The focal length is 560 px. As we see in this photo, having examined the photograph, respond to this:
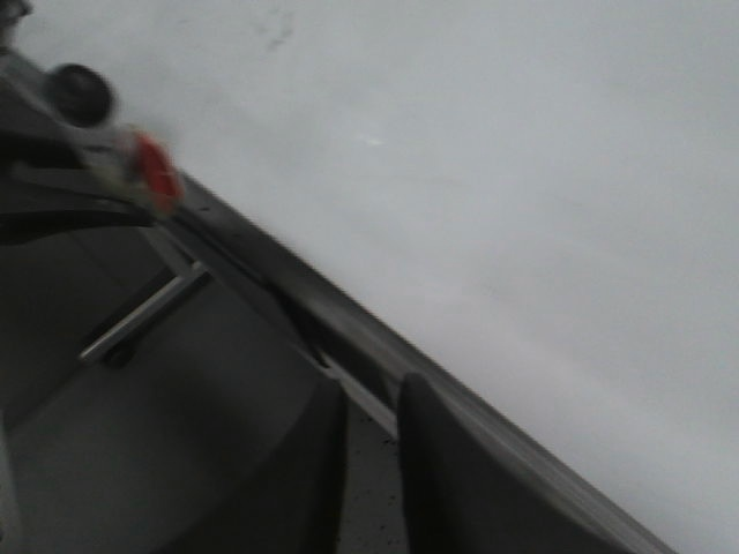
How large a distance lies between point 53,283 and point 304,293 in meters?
1.058

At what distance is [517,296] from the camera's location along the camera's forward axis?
22.0 cm

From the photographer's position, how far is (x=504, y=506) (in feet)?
0.225

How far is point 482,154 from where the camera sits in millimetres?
226

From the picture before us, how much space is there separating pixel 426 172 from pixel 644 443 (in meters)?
0.131

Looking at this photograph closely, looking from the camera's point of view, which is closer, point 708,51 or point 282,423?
point 708,51

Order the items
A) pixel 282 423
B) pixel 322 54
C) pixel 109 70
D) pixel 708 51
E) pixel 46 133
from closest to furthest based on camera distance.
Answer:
pixel 708 51
pixel 46 133
pixel 322 54
pixel 109 70
pixel 282 423

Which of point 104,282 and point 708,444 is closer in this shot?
point 708,444

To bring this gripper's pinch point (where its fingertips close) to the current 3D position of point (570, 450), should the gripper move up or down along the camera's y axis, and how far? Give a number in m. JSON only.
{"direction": "down", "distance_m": 0.037}

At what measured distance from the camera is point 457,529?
0.064 metres

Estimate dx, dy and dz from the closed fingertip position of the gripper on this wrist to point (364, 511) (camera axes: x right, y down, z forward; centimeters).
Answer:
(-1.9, 42.6, 93.6)

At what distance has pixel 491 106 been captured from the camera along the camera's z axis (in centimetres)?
22.2

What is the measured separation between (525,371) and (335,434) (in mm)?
147

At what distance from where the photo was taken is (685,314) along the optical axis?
186mm

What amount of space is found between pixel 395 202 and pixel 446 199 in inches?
1.01

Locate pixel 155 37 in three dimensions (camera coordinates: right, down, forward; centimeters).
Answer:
(-13.5, -14.0, 35.1)

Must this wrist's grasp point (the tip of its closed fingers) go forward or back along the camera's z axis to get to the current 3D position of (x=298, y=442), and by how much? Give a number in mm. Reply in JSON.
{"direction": "back", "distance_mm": 31}

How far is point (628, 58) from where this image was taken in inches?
7.56

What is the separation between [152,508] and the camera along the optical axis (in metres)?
1.184

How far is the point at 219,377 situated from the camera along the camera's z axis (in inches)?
49.07

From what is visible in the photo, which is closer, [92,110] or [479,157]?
[92,110]

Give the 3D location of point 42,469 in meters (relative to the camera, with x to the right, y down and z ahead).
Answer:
(-0.754, 0.464, 1.295)

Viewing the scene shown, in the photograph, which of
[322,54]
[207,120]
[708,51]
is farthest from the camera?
[207,120]

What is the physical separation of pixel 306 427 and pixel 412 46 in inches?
7.67

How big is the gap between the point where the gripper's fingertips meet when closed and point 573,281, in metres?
0.118

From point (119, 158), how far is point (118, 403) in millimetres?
1260

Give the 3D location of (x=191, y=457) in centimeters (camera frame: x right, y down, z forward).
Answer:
(-38.6, 40.7, 120.2)
